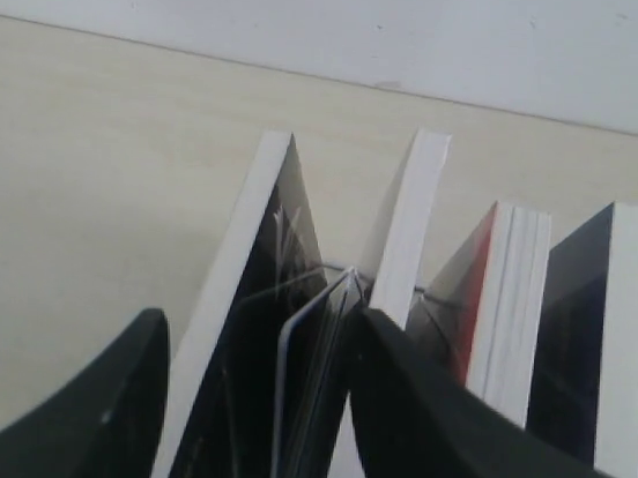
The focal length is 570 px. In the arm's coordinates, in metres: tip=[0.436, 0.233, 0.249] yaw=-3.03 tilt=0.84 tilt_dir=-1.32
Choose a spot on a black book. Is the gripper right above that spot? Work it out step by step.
Black book: pixel (245, 383)
Spot straight below the gripper: (319, 441)
Offset right in the picture ~ -0.018 m
Offset up in the picture ~ 0.007 m
Picture right, in the arm's axes = (cos(yaw), sin(yaw)) = (cos(-3.03), sin(-3.03)) = (-0.994, -0.111)
Picture up, in the arm's axes = (-sin(yaw), cos(yaw)) = (0.111, -0.994)
Move = offset right * picture right + offset up * picture up = -0.018 * (-0.994, -0.111) + 0.007 * (0.111, -0.994) = (0.019, -0.005) m
New position = tip + move = (0.436, 0.233) + (0.019, -0.005) = (0.455, 0.228) m
Distance to move = sqrt(0.019**2 + (-0.005)**2) = 0.01965 m
Lined up (within 0.02 m)? 0.01965 < 0.02, so yes
